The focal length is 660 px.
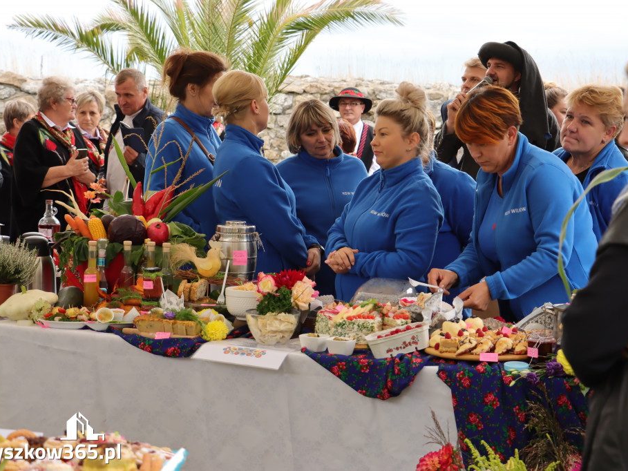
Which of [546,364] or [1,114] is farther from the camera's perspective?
[1,114]

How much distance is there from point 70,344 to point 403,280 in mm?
1408

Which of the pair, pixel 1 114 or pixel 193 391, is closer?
pixel 193 391

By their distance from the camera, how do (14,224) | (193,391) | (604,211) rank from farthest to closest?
(14,224) → (604,211) → (193,391)

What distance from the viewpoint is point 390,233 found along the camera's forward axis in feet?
10.0

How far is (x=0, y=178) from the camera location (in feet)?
16.7

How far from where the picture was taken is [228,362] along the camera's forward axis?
7.89ft

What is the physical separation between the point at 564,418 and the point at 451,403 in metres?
0.35

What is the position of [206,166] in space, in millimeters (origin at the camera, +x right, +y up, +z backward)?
(-582, 374, -3584)

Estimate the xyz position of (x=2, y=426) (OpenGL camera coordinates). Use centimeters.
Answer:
(-130, -80, -276)

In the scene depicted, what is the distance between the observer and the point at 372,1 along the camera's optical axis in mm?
8936

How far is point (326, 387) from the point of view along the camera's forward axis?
2.31m

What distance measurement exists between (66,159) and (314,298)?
3.17 meters

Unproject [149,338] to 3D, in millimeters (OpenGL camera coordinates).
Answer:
(-653, -411, -2624)

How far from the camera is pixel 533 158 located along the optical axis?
2672 mm

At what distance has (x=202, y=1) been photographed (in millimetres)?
8716

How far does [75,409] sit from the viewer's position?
8.83ft

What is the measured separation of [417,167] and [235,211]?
0.91 metres

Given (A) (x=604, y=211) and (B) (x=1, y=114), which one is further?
(B) (x=1, y=114)

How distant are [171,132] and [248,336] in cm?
140

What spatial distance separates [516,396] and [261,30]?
7.58 meters

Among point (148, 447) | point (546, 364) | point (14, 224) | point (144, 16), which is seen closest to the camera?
point (148, 447)

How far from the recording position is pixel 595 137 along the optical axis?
120 inches
